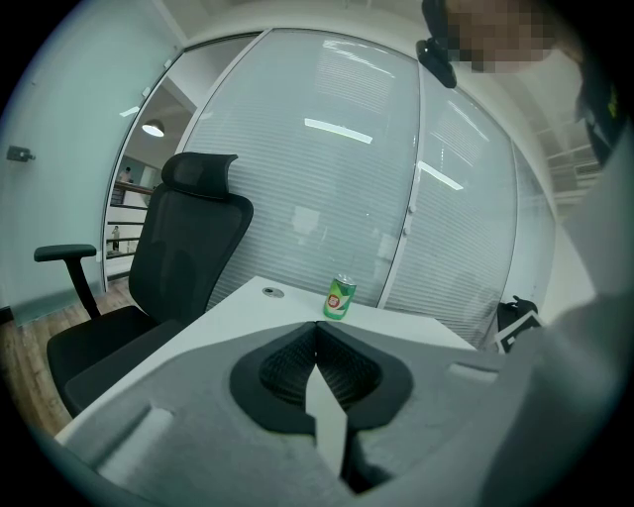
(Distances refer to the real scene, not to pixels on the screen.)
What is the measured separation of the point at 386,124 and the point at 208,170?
75.6 cm

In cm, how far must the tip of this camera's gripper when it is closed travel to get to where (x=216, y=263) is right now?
42.5

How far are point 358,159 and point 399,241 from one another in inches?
14.70

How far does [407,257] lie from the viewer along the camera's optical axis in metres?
0.584

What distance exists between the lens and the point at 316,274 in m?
0.587

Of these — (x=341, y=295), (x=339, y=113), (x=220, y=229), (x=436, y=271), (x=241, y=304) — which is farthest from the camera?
(x=436, y=271)

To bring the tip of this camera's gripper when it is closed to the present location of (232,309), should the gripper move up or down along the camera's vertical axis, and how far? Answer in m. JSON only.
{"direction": "down", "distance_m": 0.073}

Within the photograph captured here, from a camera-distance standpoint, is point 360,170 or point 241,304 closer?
point 241,304

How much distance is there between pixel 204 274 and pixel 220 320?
0.228 meters

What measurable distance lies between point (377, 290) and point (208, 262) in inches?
25.11

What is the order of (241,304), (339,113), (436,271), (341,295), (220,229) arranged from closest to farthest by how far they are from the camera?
(241,304), (341,295), (220,229), (339,113), (436,271)

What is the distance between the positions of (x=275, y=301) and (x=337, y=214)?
0.382 meters

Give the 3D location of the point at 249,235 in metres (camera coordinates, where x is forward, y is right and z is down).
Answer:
(0.562, -0.272, -0.063)

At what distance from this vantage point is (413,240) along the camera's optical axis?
577 mm

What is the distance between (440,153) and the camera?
0.541 metres

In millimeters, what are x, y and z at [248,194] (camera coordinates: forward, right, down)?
(545, -277, -226)

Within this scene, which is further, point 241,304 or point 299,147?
point 299,147

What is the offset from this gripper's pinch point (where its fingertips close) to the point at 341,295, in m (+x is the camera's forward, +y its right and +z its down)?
(0.253, 0.051, 0.059)

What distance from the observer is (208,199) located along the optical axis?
42.6 cm

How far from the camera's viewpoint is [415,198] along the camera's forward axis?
0.550m

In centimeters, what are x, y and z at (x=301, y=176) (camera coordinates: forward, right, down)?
(54.5, -6.2, -29.0)

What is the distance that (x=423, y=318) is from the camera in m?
0.538

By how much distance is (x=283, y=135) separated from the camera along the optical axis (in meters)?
0.521

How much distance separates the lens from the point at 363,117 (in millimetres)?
519

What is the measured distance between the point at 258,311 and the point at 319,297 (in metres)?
0.235

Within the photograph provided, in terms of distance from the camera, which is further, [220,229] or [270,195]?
[270,195]

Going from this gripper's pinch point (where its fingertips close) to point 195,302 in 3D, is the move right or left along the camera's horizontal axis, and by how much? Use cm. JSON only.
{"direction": "left", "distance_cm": 37.7}
